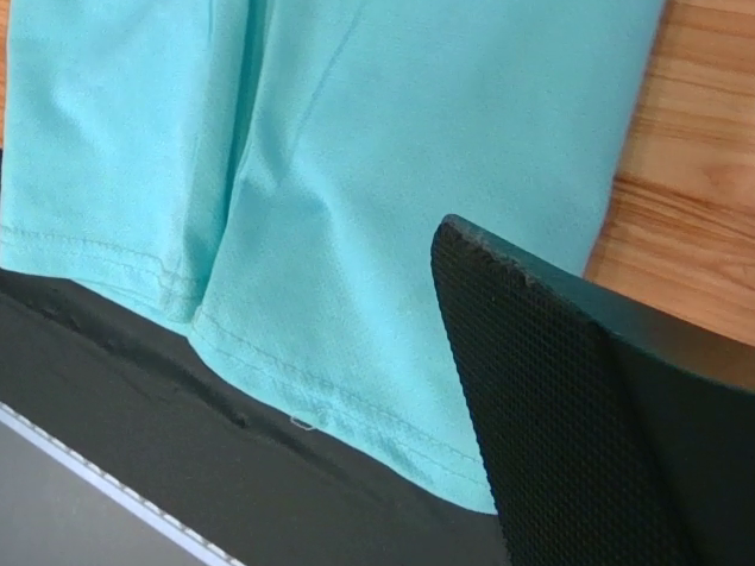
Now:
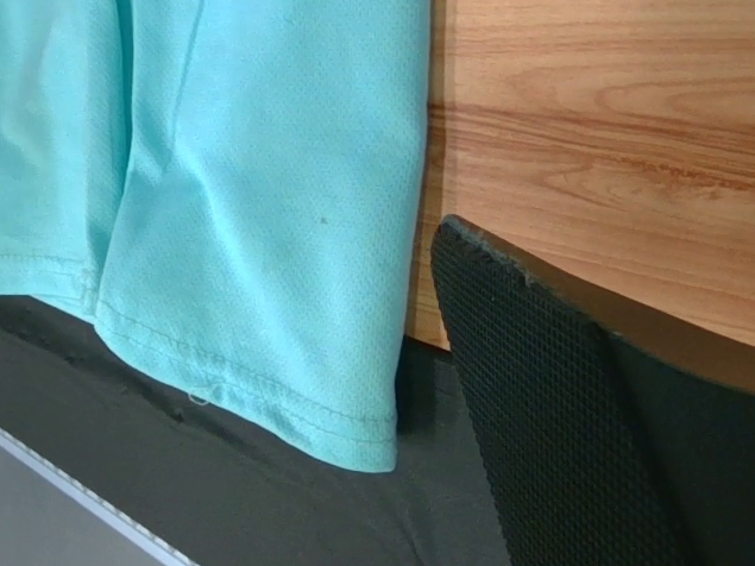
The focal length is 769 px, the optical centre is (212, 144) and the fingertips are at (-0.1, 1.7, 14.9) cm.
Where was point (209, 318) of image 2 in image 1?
[319, 342]
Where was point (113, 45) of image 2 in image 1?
[236, 43]
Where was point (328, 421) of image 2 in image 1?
[458, 464]
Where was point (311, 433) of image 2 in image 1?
[434, 472]
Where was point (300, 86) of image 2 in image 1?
[473, 133]
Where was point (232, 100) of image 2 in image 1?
[385, 132]
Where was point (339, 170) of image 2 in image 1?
[504, 225]
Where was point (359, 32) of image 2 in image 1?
[555, 94]
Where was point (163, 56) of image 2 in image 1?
[296, 66]
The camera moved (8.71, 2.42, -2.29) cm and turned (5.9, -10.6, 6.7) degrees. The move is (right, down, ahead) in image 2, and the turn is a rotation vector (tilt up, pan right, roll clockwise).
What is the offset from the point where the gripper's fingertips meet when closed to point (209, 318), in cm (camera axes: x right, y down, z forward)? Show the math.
Same point in image 1: (319, 342)
Lens distortion: small
Without the rotation = (319, 342) rotated by (-5.9, 10.6, -6.7) degrees = (505, 417)
Disparity in x = 505 - 209 = 296 px
Pixels from centre = 505 - 212 = 293 px
Depth = (focal length * move right - pixels from centre * move ahead) / disparity = (769 * 8.71 - 293 * (-2.29)) / 296 = (6697.99 - (-670.97)) / 296 = 7368.96 / 296 = 24.9 cm
Right of the camera = (x - centre x) * depth / focal length = (209 - 212) * 24.9 / 769 = -0.1 cm
Down from the camera = (y - centre y) * depth / focal length = (318 - 144) * 24.9 / 769 = 5.6 cm
Offset = (right, down, depth) - fingertips = (-0.1, 5.6, 24.9) - (-0.1, 1.7, 14.9) = (0.0, 3.9, 10.0) cm
Between the fingers? no
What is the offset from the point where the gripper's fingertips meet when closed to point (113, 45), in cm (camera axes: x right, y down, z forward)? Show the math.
Same point in image 1: (236, 43)
Lens distortion: small
Without the rotation = (236, 43) rotated by (-5.9, 10.6, -6.7) degrees = (372, 111)
Disparity in x = 372 - 113 = 259 px
Pixels from centre = 372 - 212 = 160 px
Depth = (focal length * move right - pixels from centre * move ahead) / disparity = (769 * 8.71 - 160 * (-2.29)) / 259 = (6697.99 - (-366.4)) / 259 = 7064.39 / 259 = 27.3 cm
Right of the camera = (x - centre x) * depth / focal length = (113 - 212) * 27.3 / 769 = -3.5 cm
Down from the camera = (y - centre y) * depth / focal length = (45 - 144) * 27.3 / 769 = -3.5 cm
Offset = (right, down, depth) - fingertips = (-3.5, -3.5, 27.3) - (-0.1, 1.7, 14.9) = (-3.4, -5.2, 12.4) cm
Between the fingers? no
